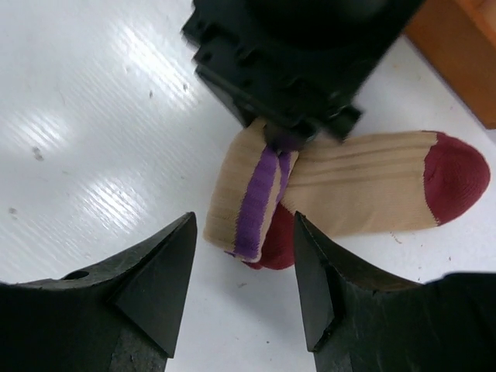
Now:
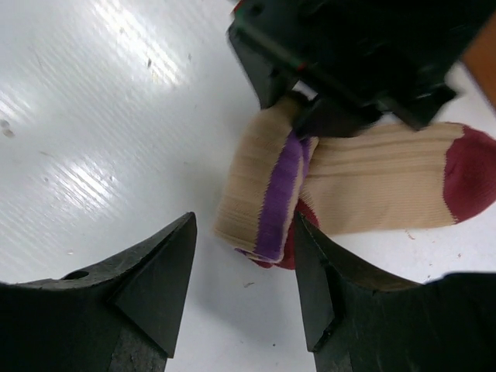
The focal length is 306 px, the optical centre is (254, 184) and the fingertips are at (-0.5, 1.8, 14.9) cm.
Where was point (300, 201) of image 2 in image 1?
[280, 208]
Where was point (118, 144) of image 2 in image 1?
[125, 163]
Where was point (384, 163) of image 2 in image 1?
[364, 171]
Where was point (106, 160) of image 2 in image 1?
[116, 177]
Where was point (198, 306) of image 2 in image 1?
[197, 305]
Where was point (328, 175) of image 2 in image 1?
[309, 184]
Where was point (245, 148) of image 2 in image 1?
[226, 163]
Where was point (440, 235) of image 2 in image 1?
[427, 237]
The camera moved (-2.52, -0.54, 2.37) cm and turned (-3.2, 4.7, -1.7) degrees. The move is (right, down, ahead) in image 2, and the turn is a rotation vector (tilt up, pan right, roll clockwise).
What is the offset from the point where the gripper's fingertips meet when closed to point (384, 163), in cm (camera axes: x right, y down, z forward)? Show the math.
Same point in image 1: (364, 171)
Lens distortion: small
Without the rotation = (364, 171) rotated by (3.2, -4.7, 1.7) degrees = (337, 157)
Shift in x = 337 - 384 = -47 px
Pixels from centre = 337 - 254 = 83 px
Depth = (focal length × move right - pixels from centre × move ahead) / shift = (306 × (-2.52) - 83 × 2.37) / (-47) = (-771.12 - 196.71) / (-47) = -967.83 / (-47) = 20.6 cm
Right of the camera = (x - centre x) × depth / focal length = (384 - 254) × 20.6 / 306 = 8.8 cm
Down from the camera = (y - centre y) × depth / focal length = (163 - 184) × 20.6 / 306 = -1.4 cm
From the fingertips = (right, down, depth) - fingertips = (8.8, -1.4, 20.6) - (-0.5, 1.8, 14.9) = (9.3, -3.2, 5.7) cm
Between the fingers? no
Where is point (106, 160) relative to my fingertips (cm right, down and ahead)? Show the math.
Same point in image 1: (116, 177)
Lens distortion: small
Without the rotation = (116, 177) rotated by (3.2, -4.7, 1.7) degrees = (85, 155)
Shift in x = 85 - 106 = -21 px
Pixels from centre = 85 - 254 = -169 px
Depth = (focal length × move right - pixels from centre × move ahead) / shift = (306 × (-2.52) - (-169) × 2.37) / (-21) = (-771.12 - (-400.53)) / (-21) = -370.59 / (-21) = 17.6 cm
Right of the camera = (x - centre x) × depth / focal length = (106 - 254) × 17.6 / 306 = -8.5 cm
Down from the camera = (y - centre y) × depth / focal length = (160 - 184) × 17.6 / 306 = -1.4 cm
From the fingertips = (right, down, depth) - fingertips = (-8.5, -1.4, 17.6) - (-0.5, 1.8, 14.9) = (-8.0, -3.2, 2.7) cm
Between the fingers? no
